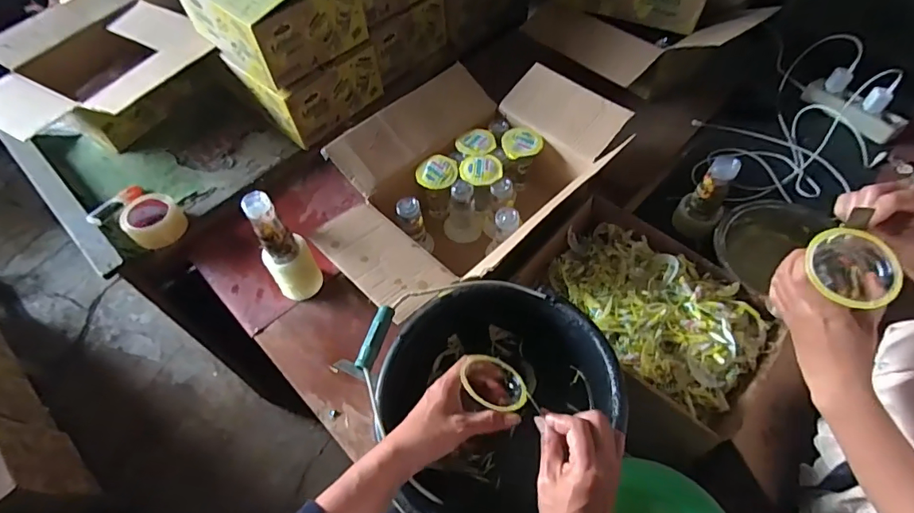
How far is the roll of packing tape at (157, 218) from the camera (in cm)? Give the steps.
Endpoints: (118, 221), (188, 221)
True size ≈ 13.6 cm
Apparent size = 188 - 118 = 70 px
Focal length ≈ 470 px
Depth = focal length * true size / apparent size = 470 * 13.6 / 70 = 91.3 cm
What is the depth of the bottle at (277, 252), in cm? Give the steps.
Endpoints: (254, 190), (308, 299)
True size ≈ 20.6 cm
Apparent size = sqrt((308 - 254)^2 + (299 - 190)^2) = 122 px
Depth = focal length * true size / apparent size = 470 * 20.6 / 122 = 79.4 cm
